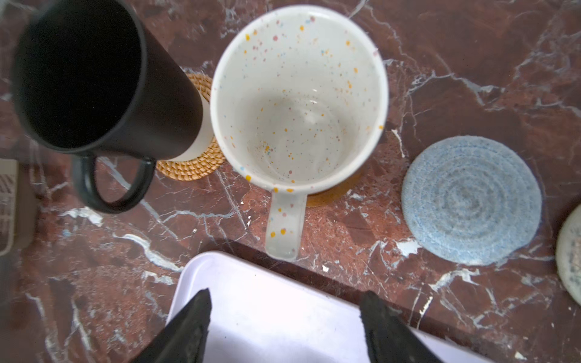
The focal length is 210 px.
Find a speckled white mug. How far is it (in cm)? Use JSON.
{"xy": [299, 101], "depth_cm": 18.7}
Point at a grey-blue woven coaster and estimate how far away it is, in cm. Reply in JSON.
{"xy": [473, 201], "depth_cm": 17.8}
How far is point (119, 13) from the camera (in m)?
0.12
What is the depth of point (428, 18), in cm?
19.5
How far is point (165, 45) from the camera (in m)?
0.23
